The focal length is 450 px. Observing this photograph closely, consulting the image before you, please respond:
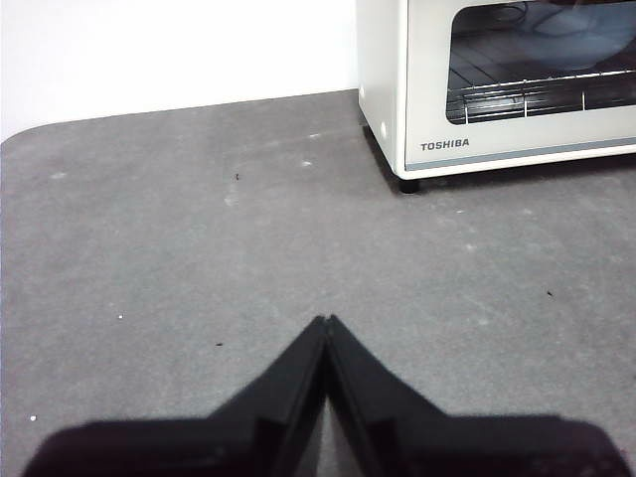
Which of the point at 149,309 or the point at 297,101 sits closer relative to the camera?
the point at 149,309

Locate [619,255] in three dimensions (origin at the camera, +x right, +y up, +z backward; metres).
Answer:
(0.211, -0.012, -0.325)

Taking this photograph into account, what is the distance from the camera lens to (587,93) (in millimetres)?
367

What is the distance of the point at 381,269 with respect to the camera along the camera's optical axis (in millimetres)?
333

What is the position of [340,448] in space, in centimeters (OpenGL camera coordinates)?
(0.3, -4.9, -10.5)

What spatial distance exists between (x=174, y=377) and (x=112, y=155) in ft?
1.26

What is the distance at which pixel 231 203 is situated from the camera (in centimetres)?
43.5

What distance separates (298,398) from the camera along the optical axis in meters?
0.08

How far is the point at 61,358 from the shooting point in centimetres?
28.5

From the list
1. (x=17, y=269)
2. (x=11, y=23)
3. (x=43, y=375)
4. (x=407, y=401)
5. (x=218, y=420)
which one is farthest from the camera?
(x=11, y=23)

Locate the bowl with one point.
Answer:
(582, 29)

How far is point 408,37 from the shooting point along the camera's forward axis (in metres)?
0.33

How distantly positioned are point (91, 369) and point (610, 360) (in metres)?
0.30

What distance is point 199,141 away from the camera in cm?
57.2

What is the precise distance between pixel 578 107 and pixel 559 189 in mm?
72

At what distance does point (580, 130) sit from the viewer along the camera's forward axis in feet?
1.25

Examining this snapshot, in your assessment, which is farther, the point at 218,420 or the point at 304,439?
the point at 304,439

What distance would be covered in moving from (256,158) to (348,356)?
437 mm
